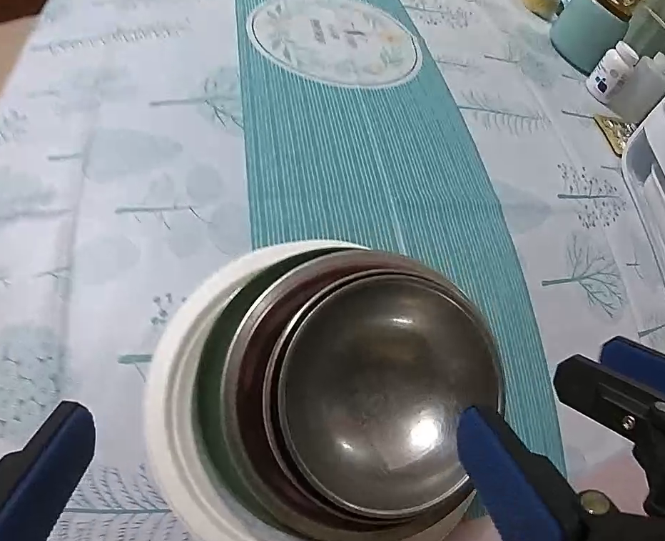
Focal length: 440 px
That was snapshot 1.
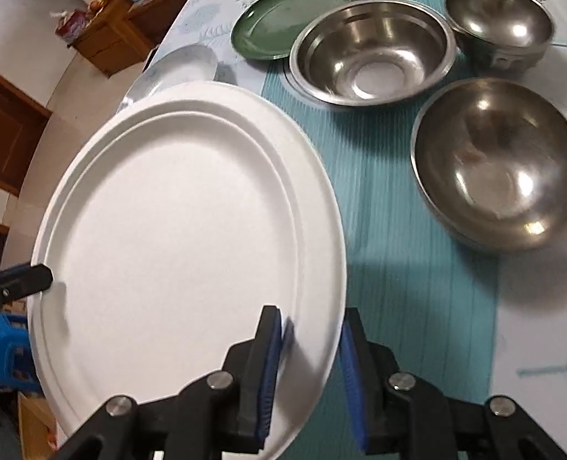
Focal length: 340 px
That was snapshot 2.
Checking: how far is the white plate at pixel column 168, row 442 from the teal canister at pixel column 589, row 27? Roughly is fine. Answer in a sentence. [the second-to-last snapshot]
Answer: The distance of the white plate at pixel column 168, row 442 from the teal canister at pixel column 589, row 27 is about 739 millimeters.
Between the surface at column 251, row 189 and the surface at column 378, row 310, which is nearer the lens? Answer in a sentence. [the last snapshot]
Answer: Of the surface at column 378, row 310 and the surface at column 251, row 189, the camera is closer to the surface at column 251, row 189.
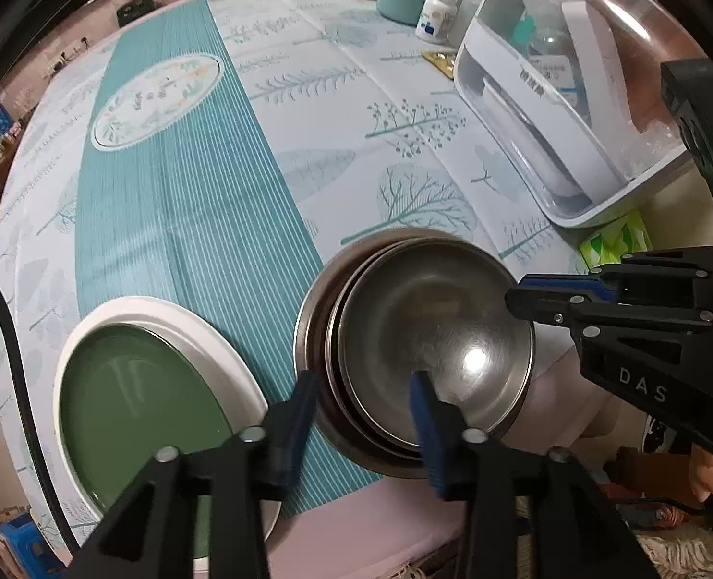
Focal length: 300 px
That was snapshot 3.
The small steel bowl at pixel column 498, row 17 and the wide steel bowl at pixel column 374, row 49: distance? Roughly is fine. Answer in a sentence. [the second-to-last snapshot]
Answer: Taking depth into account, the small steel bowl at pixel column 498, row 17 and the wide steel bowl at pixel column 374, row 49 are 137 millimeters apart.
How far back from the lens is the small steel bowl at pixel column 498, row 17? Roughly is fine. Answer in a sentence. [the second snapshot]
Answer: The scene depth at the small steel bowl at pixel column 498, row 17 is 223 millimeters.
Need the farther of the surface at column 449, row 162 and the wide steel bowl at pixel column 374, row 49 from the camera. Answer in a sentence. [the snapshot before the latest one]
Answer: Ranking the surface at column 449, row 162 and the wide steel bowl at pixel column 374, row 49 by depth, the farther comes out as the wide steel bowl at pixel column 374, row 49.
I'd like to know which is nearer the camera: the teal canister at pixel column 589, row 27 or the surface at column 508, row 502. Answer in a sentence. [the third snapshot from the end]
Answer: Between the teal canister at pixel column 589, row 27 and the surface at column 508, row 502, the one more in the foreground is the surface at column 508, row 502.
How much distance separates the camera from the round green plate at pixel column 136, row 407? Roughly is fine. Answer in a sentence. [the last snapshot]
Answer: The camera is separated from the round green plate at pixel column 136, row 407 by 145 millimeters.
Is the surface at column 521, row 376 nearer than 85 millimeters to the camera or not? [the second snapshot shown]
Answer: No.
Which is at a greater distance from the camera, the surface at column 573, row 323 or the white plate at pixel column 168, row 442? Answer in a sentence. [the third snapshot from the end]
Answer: Comparing how far the surface at column 573, row 323 and the white plate at pixel column 168, row 442 are from the camera, the farther is the surface at column 573, row 323.
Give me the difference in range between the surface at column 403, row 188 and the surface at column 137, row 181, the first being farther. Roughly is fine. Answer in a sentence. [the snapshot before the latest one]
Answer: Compared with the surface at column 137, row 181, the surface at column 403, row 188 is farther from the lens by 66 millimeters.
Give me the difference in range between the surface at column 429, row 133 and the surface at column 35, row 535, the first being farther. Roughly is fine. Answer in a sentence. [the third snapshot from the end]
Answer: From the camera, the surface at column 429, row 133 is more distant than the surface at column 35, row 535 by 341 millimeters.
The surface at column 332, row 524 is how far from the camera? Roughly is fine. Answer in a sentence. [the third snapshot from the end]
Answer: From the lens, the surface at column 332, row 524 is about 182 millimeters away.
